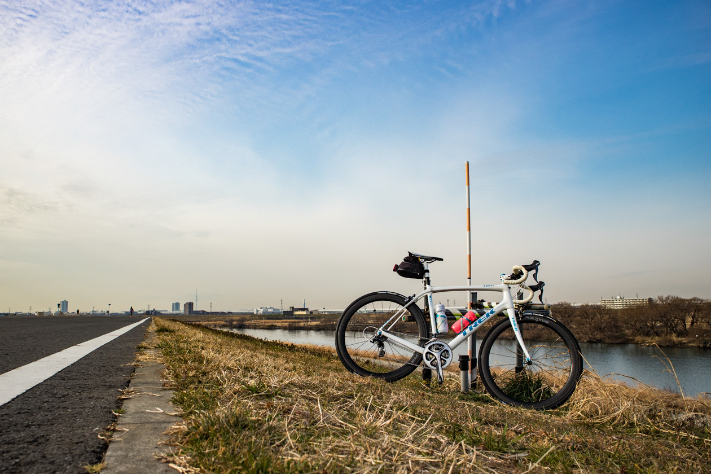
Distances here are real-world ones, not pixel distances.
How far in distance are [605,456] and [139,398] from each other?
2.73 m

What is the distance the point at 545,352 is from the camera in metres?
4.37

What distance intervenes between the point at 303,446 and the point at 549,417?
2535mm

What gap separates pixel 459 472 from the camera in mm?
1603

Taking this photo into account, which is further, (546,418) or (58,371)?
(58,371)

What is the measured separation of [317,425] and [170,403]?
1049mm

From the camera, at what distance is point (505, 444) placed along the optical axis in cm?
202

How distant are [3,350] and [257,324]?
2882 inches

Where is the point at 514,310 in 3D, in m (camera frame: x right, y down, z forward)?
(1.59, 0.74, 4.12)

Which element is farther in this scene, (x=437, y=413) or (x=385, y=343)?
(x=385, y=343)

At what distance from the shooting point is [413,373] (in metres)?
6.80

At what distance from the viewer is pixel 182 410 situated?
2240 mm

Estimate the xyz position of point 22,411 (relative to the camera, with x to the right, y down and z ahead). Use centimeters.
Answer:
(-184, 97, 229)

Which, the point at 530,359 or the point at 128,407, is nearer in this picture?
the point at 128,407

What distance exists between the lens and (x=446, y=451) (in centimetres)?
178

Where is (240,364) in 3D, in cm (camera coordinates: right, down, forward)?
(-110, 122, 394)

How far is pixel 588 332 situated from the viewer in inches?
1710

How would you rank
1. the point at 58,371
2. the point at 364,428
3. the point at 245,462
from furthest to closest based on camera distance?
1. the point at 58,371
2. the point at 364,428
3. the point at 245,462

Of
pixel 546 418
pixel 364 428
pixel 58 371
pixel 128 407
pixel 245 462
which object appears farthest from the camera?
pixel 58 371

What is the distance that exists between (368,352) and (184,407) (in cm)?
261

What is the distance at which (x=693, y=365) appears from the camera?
2731 centimetres

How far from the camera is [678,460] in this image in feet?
7.23

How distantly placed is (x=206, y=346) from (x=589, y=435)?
18.5ft
